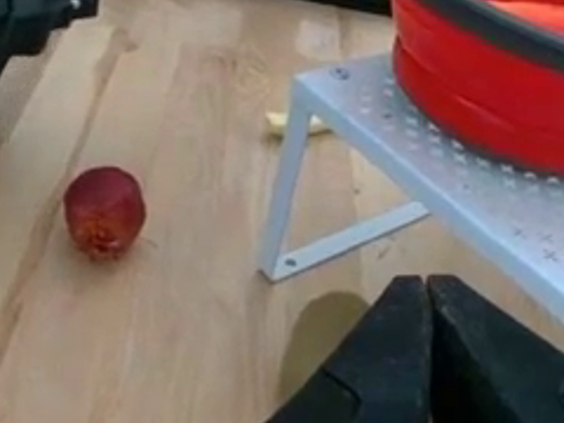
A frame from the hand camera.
- which nearer the spot at x=447, y=5 vs the spot at x=62, y=198: the spot at x=447, y=5
- camera range to the spot at x=186, y=125: 56.0 centimeters
- farthest of the spot at x=252, y=3 and the spot at x=34, y=130: the spot at x=252, y=3
- distance between the spot at x=447, y=5 and the spot at x=186, y=125: 30.7 centimeters
- lens-to-spot at x=558, y=243 distance: 30.6 centimeters
- the spot at x=102, y=95 depth estimate: 57.2 centimeters
- the spot at x=252, y=3–the spot at x=62, y=198 distance: 34.0 centimeters
